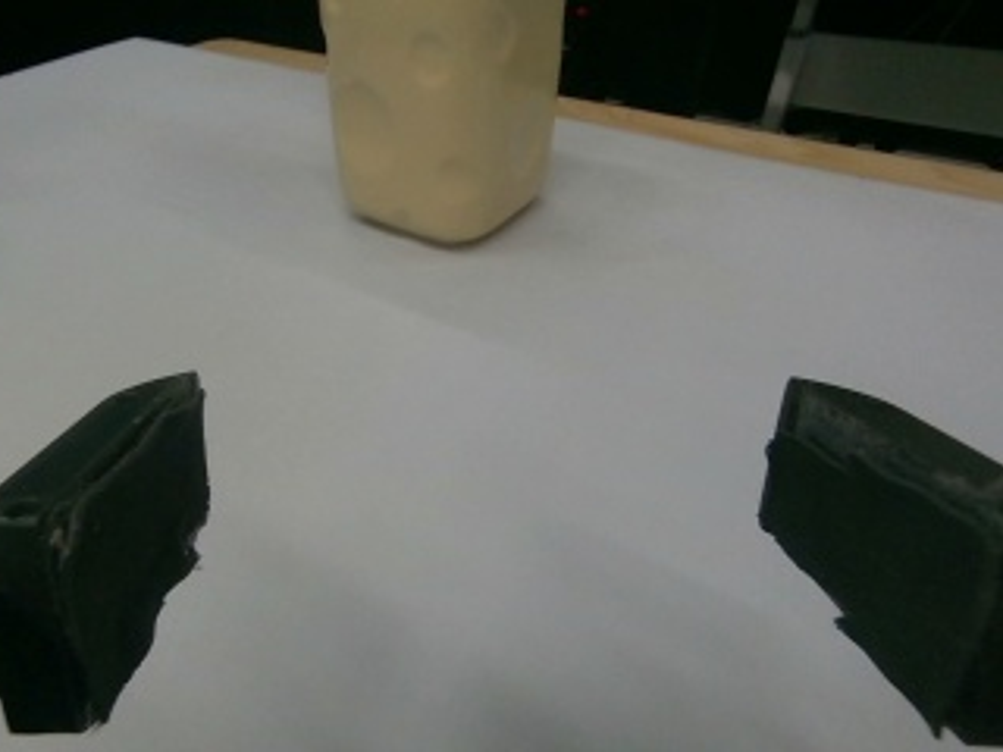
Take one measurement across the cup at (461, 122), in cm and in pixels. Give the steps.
True size ≈ 9.8 cm
Opposite edges: (333, 122), (553, 122)
Size in the image = 553 − 333 = 220 px
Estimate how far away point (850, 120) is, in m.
1.498
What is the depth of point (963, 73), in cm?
131.7
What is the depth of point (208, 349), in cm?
25.7
